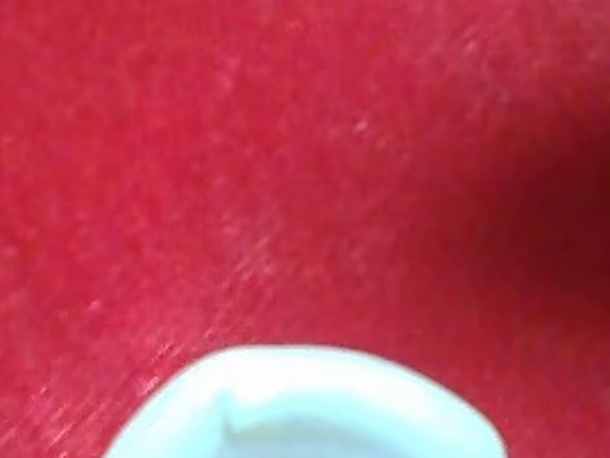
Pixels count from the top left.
Looking through the camera, the point at (x=538, y=105) is about 23.1 centimetres away.
The point at (x=500, y=214) sits deeper in the scene than the point at (x=223, y=393), by 12.1 centimetres.
From the viewpoint of this photo, the point at (x=481, y=248) is 23.2 centimetres away.
The point at (x=379, y=30) sits 22.7 centimetres from the camera.
The camera sees the point at (x=1, y=23) at a depth of 22.3 centimetres.
The depth of the point at (x=425, y=350) is 23.3 centimetres.
A string stretched from the point at (x=1, y=23) to the point at (x=481, y=248) would measure 8.7 centimetres.
